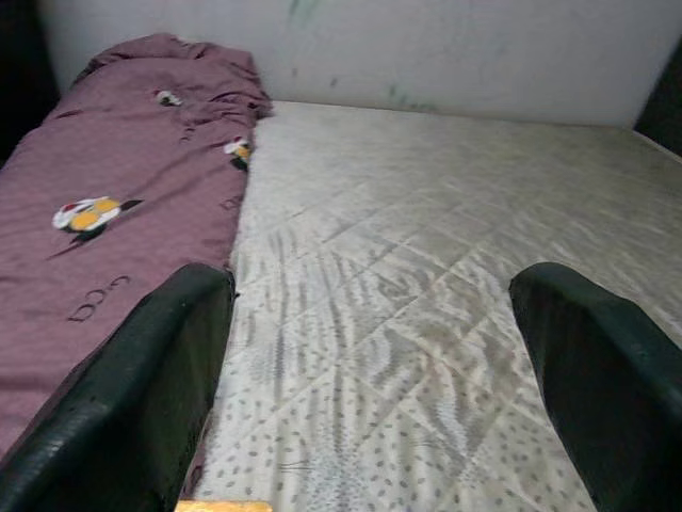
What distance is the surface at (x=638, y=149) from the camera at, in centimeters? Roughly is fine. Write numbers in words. one hundred twenty-nine centimetres
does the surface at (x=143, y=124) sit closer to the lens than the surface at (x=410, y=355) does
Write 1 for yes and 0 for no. 0
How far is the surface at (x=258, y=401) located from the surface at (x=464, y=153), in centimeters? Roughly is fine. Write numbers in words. eighty-seven centimetres
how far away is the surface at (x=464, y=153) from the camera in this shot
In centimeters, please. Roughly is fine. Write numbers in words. one hundred twelve centimetres
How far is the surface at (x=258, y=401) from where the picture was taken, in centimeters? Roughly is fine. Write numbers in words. forty-eight centimetres
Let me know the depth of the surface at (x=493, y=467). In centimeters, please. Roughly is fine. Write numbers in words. forty-four centimetres
